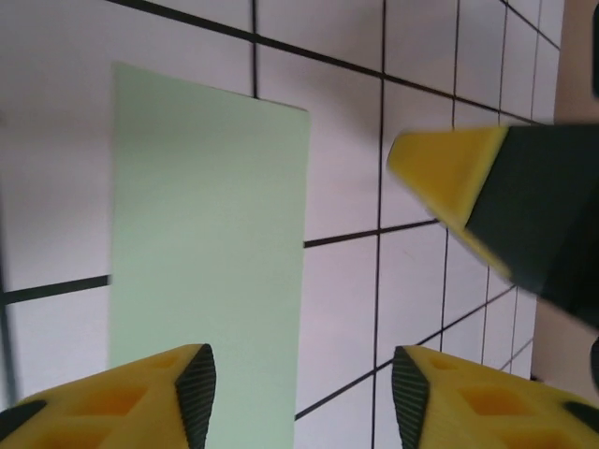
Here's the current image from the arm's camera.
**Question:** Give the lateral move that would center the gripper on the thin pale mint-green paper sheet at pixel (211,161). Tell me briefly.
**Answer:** Close to 0.039 m to the left.

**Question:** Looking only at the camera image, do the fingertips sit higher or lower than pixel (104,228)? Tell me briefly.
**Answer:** In the camera image, the fingertips appear lower than pixel (104,228).

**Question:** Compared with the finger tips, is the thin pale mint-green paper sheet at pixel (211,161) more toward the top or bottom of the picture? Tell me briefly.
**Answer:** The thin pale mint-green paper sheet at pixel (211,161) is closer to the top edge than the finger tips.

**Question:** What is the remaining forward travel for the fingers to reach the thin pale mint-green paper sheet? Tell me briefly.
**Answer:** Approximately 0.087 m.

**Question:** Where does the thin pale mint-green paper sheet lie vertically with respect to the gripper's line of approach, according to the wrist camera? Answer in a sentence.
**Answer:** Nudge it 0.026 m up.

